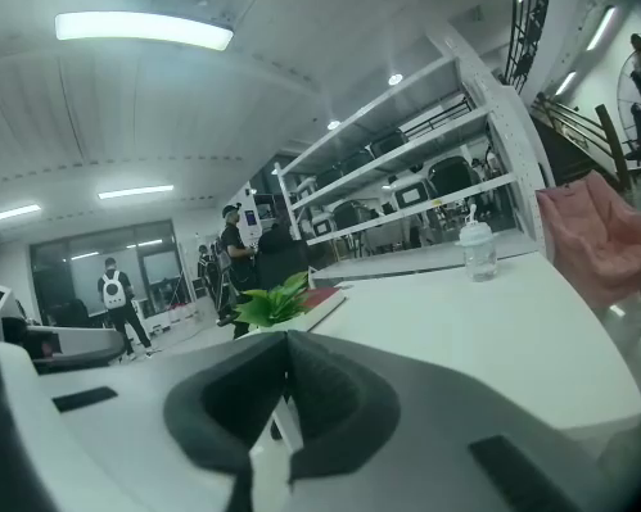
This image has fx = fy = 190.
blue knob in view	0
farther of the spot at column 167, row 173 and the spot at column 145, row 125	The spot at column 167, row 173
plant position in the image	column 276, row 300
